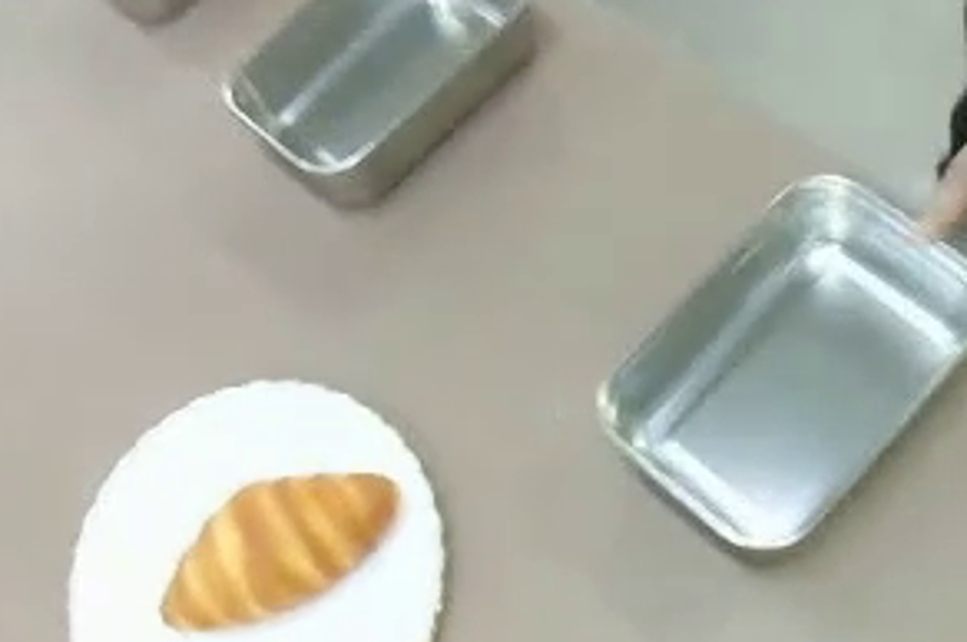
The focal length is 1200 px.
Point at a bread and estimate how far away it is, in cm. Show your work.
Position in the image: (283, 541)
Opposite edges: (262, 481), (293, 607)
Size in the image = √((293 − 262)² + (607 − 481)²) = 130 px
True size ≈ 6.6 cm
Distance = focal length × true size ÷ size in the image = 1200 × 6.6 ÷ 130 = 60.9 cm
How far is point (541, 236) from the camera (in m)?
0.680
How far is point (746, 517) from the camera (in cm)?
59.5
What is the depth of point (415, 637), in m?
0.593
